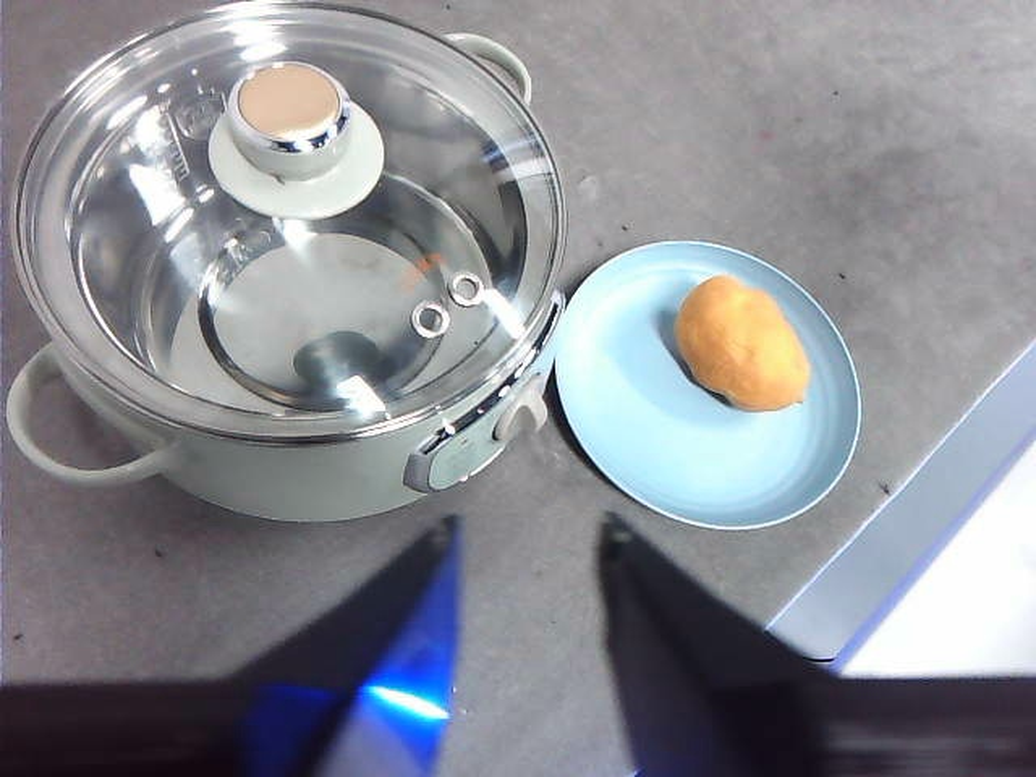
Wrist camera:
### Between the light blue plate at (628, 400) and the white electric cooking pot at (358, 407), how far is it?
8.3 in

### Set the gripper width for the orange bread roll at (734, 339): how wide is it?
2.5 in

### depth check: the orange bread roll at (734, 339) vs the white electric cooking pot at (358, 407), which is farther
the orange bread roll

